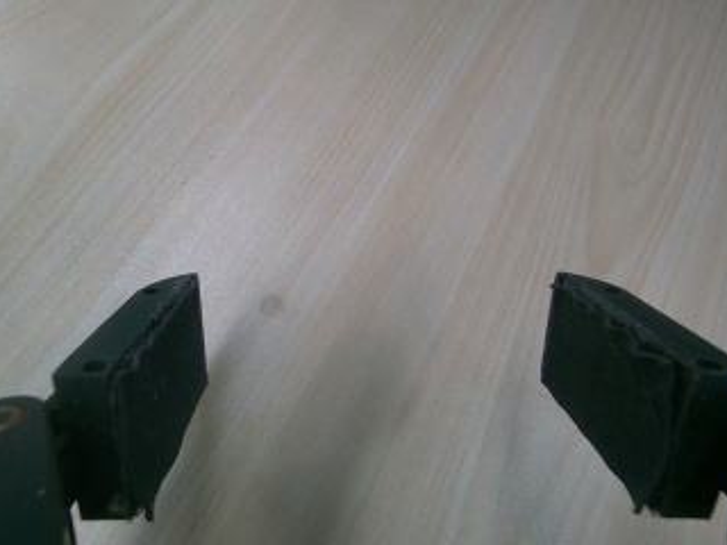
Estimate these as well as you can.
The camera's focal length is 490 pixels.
In the depth comparison of pixel (403,69) and pixel (246,232), the closer one is pixel (246,232).
The 3D distance between pixel (235,453) and pixel (723,248) comes to 17 cm.
The straight-line distance between pixel (180,348) and pixel (403,69) is 13 cm.
The estimated depth of pixel (398,212) from the camera is 15 cm.
Pixel (723,248) sits 17 cm from the camera.
